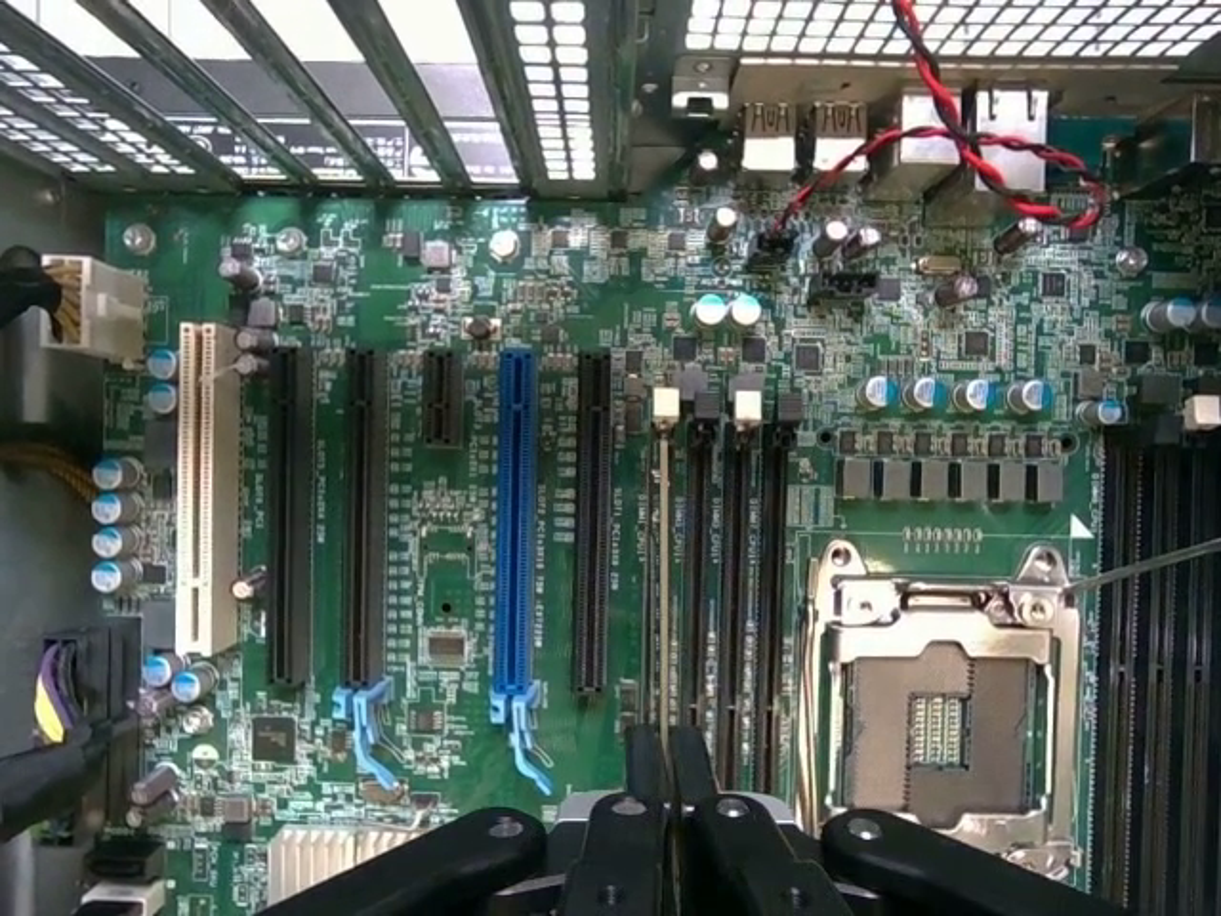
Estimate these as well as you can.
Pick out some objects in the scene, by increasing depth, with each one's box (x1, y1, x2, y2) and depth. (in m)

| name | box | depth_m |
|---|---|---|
| white PCI slot | [176, 323, 240, 656] | 0.192 |
| silver capacitor | [841, 225, 883, 261] | 0.193 |
| silver capacitor | [992, 218, 1042, 256] | 0.193 |
| silver capacitor | [813, 219, 851, 260] | 0.193 |
| silver capacitor | [933, 273, 979, 307] | 0.194 |
| black RAM slot | [752, 424, 794, 794] | 0.194 |
| silver capacitor | [1141, 296, 1198, 334] | 0.196 |
| silver capacitor | [217, 258, 263, 294] | 0.197 |
| silver capacitor | [950, 380, 992, 414] | 0.198 |
| blue PCIe slot | [490, 349, 551, 794] | 0.198 |
| silver capacitor | [1005, 380, 1051, 416] | 0.198 |
| black PCIe slot | [681, 420, 715, 729] | 0.198 |
| black RAM slot | [422, 349, 466, 448] | 0.200 |
| black PCIe slot | [341, 349, 389, 685] | 0.201 |
| black PCIe slot | [265, 347, 315, 687] | 0.202 |
| black RAM slot | [572, 351, 614, 695] | 0.202 |
| silver capacitor | [130, 763, 179, 807] | 0.203 |
| black PCIe slot | [715, 426, 754, 790] | 0.203 |
| black RAM slot | [1091, 439, 1221, 916] | 0.204 |

